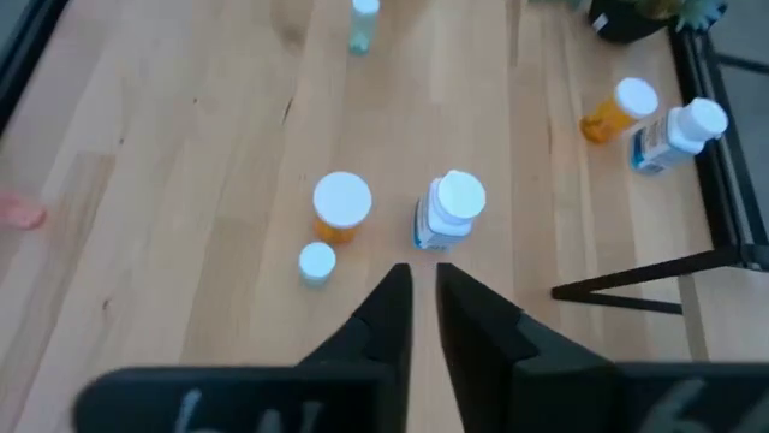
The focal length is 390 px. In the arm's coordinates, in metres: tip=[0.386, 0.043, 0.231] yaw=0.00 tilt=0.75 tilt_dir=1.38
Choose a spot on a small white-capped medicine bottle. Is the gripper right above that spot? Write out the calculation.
Small white-capped medicine bottle: pixel (316, 256)
Spot straight below the gripper: (348, 338)
Offset right in the image ~ -0.031 m
Offset up in the image ~ 0.054 m
Image right, in the arm's axes = (cos(yaw), sin(yaw)) = (cos(0.00), sin(0.00)) = (1.000, 0.000)
Image up, in the arm's axes = (-sin(yaw), cos(yaw)) = (0.000, 1.000)
Move = offset right * image right + offset up * image up = -0.031 * (1.000, 0.000) + 0.054 * (0.000, 1.000) = (-0.031, 0.054) m
New position = tip + move = (0.386, 0.043) + (-0.031, 0.054) = (0.355, 0.097) m
Distance to move = sqrt((-0.031)**2 + 0.054**2) = 0.062 m
Lined up (within 0.02 m)? 0.062 >= 0.02, so no
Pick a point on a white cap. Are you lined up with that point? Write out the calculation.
White cap: pixel (343, 193)
Spot straight below the gripper: (348, 338)
Offset right in the image ~ -0.014 m
Offset up in the image ~ 0.104 m
Image right, in the arm's axes = (cos(yaw), sin(yaw)) = (cos(0.00), sin(0.00)) = (1.000, 0.000)
Image up, in the arm's axes = (-sin(yaw), cos(yaw)) = (0.000, 1.000)
Move = offset right * image right + offset up * image up = -0.014 * (1.000, 0.000) + 0.104 * (0.000, 1.000) = (-0.014, 0.104) m
New position = tip + move = (0.386, 0.043) + (-0.014, 0.104) = (0.372, 0.147) m
Distance to move = sqrt((-0.014)**2 + 0.104**2) = 0.105 m
Lined up (within 0.02 m)? 0.105 >= 0.02, so no
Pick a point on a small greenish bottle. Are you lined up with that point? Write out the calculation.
Small greenish bottle: pixel (367, 18)
Spot straight below the gripper: (348, 338)
Offset right in the image ~ 0.002 m
Offset up in the image ~ 0.299 m
Image right, in the arm's axes = (cos(yaw), sin(yaw)) = (cos(0.00), sin(0.00)) = (1.000, 0.000)
Image up, in the arm's axes = (-sin(yaw), cos(yaw)) = (0.000, 1.000)
Move = offset right * image right + offset up * image up = 0.002 * (1.000, 0.000) + 0.299 * (0.000, 1.000) = (0.002, 0.299) m
New position = tip + move = (0.386, 0.043) + (0.002, 0.299) = (0.388, 0.342) m
Distance to move = sqrt(0.002**2 + 0.299**2) = 0.299 m
Lined up (within 0.02 m)? 0.299 >= 0.02, so no
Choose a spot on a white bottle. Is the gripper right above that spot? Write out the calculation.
White bottle: pixel (668, 142)
Spot straight below the gripper: (348, 338)
Offset right in the image ~ 0.319 m
Offset up in the image ~ 0.194 m
Image right, in the arm's axes = (cos(yaw), sin(yaw)) = (cos(0.00), sin(0.00)) = (1.000, 0.000)
Image up, in the arm's axes = (-sin(yaw), cos(yaw)) = (0.000, 1.000)
Move = offset right * image right + offset up * image up = 0.319 * (1.000, 0.000) + 0.194 * (0.000, 1.000) = (0.319, 0.194) m
New position = tip + move = (0.386, 0.043) + (0.319, 0.194) = (0.705, 0.237) m
Distance to move = sqrt(0.319**2 + 0.194**2) = 0.373 m
Lined up (within 0.02 m)? 0.373 >= 0.02, so no
